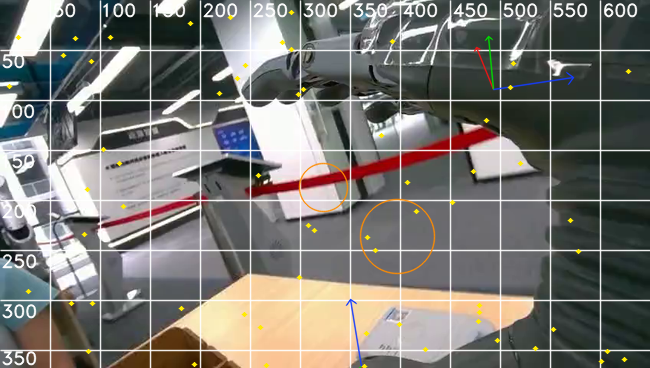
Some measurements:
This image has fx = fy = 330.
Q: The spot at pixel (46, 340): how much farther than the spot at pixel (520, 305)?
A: 40.0cm
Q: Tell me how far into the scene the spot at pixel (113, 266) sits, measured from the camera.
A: 235.9cm
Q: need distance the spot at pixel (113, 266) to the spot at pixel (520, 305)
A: 269.4cm
